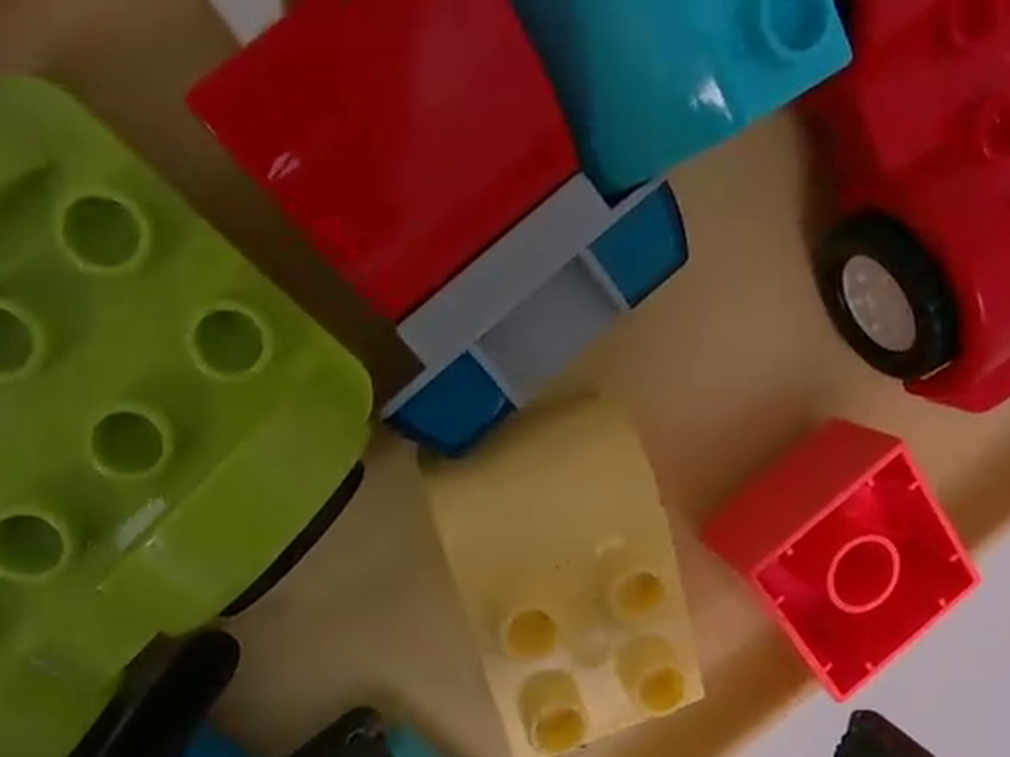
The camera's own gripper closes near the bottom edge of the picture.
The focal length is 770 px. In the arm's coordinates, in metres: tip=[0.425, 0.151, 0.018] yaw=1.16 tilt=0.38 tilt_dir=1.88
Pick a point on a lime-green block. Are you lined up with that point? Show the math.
Lime-green block: pixel (163, 415)
Where the gripper would land: (572, 681)
Gap right in the picture ~ -0.048 m
Gap up in the picture ~ 0.043 m
Picture right, in the arm's axes = (cos(yaw), sin(yaw)) = (cos(1.16), sin(1.16)) = (0.399, 0.917)
Picture up, in the arm's axes = (-sin(yaw), cos(yaw)) = (-0.917, 0.399)
Move = gap right * picture right + gap up * picture up = -0.048 * (0.399, 0.917) + 0.043 * (-0.917, 0.399) = (-0.059, -0.027) m
New position = tip + move = (0.425, 0.151) + (-0.059, -0.027) = (0.366, 0.124) m
Length of the move = sqrt((-0.059)**2 + (-0.027)**2) = 0.065 m
Lined up (within 0.02 m)? 0.065 >= 0.02, so no
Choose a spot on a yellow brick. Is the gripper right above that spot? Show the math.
Yellow brick: pixel (554, 527)
Where the gripper would land: (572, 681)
Gap right in the picture ~ -0.002 m
Gap up in the picture ~ 0.024 m
Picture right, in the arm's axes = (cos(yaw), sin(yaw)) = (cos(1.16), sin(1.16)) = (0.399, 0.917)
Picture up, in the arm's axes = (-sin(yaw), cos(yaw)) = (-0.917, 0.399)
Move = gap right * picture right + gap up * picture up = -0.002 * (0.399, 0.917) + 0.024 * (-0.917, 0.399) = (-0.023, 0.008) m
New position = tip + move = (0.425, 0.151) + (-0.023, 0.008) = (0.402, 0.159) m
Length of the move = sqrt((-0.023)**2 + 0.008**2) = 0.024 m
Lined up (within 0.02 m)? 0.024 >= 0.02, so no
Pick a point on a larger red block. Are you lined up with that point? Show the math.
Larger red block: pixel (402, 126)
Where the gripper would land: (572, 681)
Gap right in the picture ~ -0.020 m
Gap up in the picture ~ 0.073 m
Picture right, in the arm's axes = (cos(yaw), sin(yaw)) = (cos(1.16), sin(1.16)) = (0.399, 0.917)
Picture up, in the arm's axes = (-sin(yaw), cos(yaw)) = (-0.917, 0.399)
Move = gap right * picture right + gap up * picture up = -0.020 * (0.399, 0.917) + 0.073 * (-0.917, 0.399) = (-0.075, 0.011) m
New position = tip + move = (0.425, 0.151) + (-0.075, 0.011) = (0.350, 0.162) m
Length of the move = sqrt((-0.075)**2 + 0.011**2) = 0.076 m
Lined up (within 0.02 m)? 0.076 >= 0.02, so no
